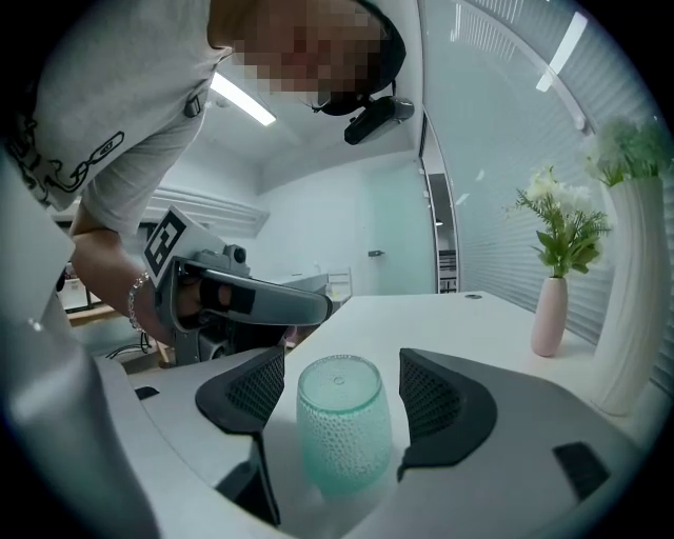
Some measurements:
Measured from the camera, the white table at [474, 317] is 0.3 m away.
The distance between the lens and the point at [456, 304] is 0.5 m.
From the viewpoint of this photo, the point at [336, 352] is 0.3 m away.
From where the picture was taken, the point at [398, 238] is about 2.1 m away.
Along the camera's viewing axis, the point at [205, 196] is 1.8 m out.
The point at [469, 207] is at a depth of 0.8 m.
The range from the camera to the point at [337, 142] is 2.3 m.
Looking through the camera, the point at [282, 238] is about 2.8 m away.
